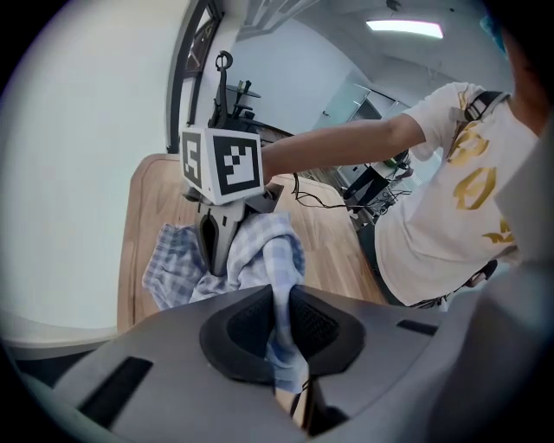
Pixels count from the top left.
distance the surface at (275, 118) to the surface at (265, 130): 38.4 centimeters
distance the surface at (189, 217) to the surface at (231, 232): 16.7 centimeters
point-to-point distance the surface at (274, 123)–the surface at (338, 252): 337.5 centimeters
the surface at (275, 118) distance from viewpoint: 259.6 centimeters
camera depth of the surface at (239, 268): 14.1 centimeters
